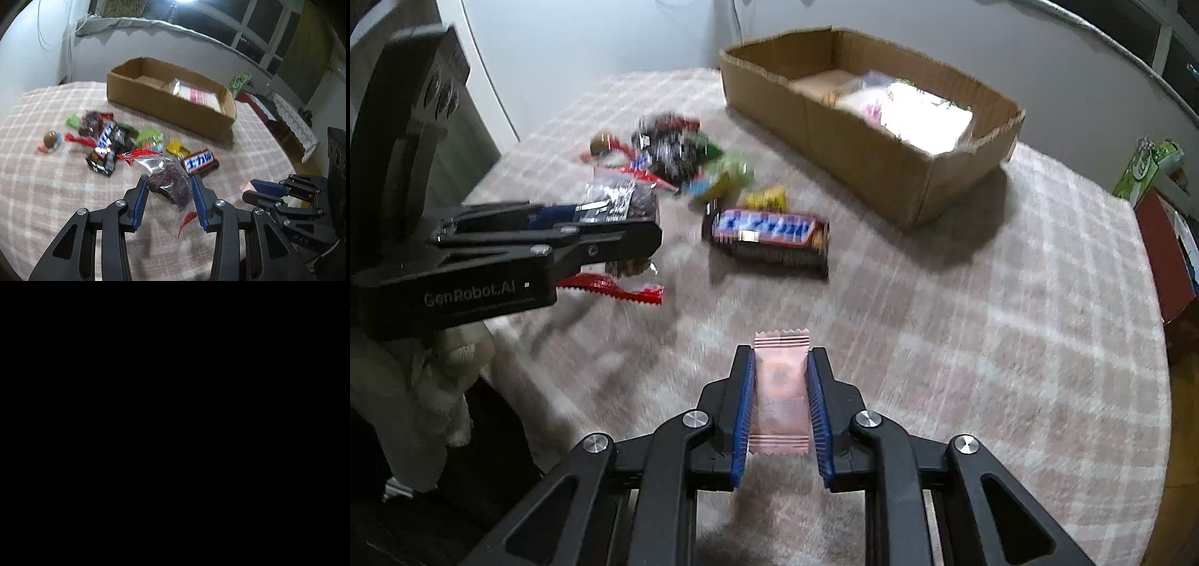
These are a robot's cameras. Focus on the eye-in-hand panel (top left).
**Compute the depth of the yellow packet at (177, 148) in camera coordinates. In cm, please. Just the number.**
20.9

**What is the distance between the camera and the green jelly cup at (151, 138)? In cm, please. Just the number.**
18.8

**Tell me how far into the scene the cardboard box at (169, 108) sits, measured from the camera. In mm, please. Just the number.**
225

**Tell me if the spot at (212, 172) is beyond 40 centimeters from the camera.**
No

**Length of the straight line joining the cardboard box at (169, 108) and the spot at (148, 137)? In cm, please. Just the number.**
7.0

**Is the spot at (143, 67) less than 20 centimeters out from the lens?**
No

